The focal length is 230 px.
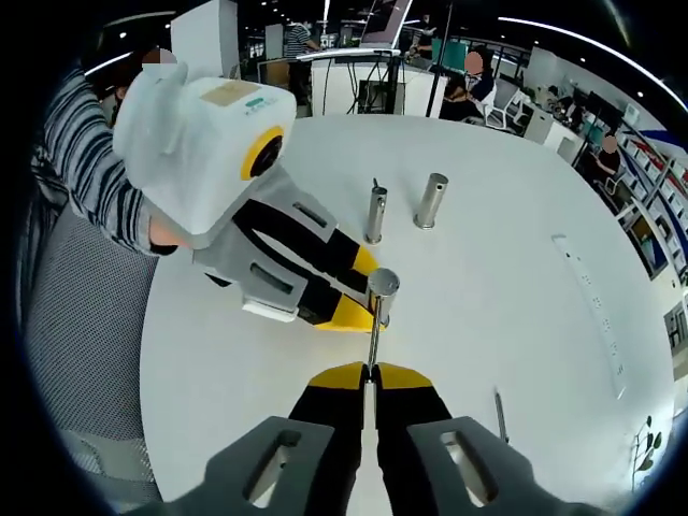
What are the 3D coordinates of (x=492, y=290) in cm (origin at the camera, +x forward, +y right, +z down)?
(20.7, 14.1, 2.9)

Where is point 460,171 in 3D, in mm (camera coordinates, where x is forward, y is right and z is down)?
(338, 174, -156)

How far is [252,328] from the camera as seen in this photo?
0.572 feet

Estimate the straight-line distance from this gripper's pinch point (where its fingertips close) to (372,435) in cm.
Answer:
6.6

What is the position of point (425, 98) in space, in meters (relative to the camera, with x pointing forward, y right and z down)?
(1.546, 0.584, -1.441)

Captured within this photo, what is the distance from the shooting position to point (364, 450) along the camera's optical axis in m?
0.124

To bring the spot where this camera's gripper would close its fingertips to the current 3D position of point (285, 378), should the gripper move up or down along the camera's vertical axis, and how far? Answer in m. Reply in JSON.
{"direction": "down", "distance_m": 0.028}

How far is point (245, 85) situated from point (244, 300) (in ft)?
0.334

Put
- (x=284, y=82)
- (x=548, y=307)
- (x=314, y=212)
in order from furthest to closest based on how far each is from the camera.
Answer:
(x=284, y=82)
(x=548, y=307)
(x=314, y=212)

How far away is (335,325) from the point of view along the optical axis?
130 mm

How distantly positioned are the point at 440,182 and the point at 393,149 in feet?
0.660

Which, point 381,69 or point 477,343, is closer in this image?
point 477,343

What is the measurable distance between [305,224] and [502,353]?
202 mm

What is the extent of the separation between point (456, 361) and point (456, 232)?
150mm

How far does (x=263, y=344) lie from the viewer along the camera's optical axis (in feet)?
0.549

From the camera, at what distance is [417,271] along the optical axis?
217mm

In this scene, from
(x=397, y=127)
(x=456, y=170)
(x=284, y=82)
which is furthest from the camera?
(x=284, y=82)

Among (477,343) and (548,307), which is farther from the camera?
(548,307)

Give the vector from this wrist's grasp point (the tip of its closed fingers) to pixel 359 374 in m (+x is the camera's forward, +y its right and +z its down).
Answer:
(-0.031, -0.003, -0.011)

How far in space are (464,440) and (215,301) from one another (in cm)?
21.9

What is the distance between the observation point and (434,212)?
0.231m

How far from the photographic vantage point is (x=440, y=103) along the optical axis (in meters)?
1.635

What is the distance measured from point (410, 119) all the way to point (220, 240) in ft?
1.789

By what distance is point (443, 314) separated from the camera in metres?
0.191

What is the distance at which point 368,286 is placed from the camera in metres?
0.133

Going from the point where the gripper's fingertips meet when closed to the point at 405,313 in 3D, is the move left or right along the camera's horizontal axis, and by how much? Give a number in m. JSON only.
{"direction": "right", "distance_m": 0.037}

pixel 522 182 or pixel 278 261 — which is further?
pixel 522 182
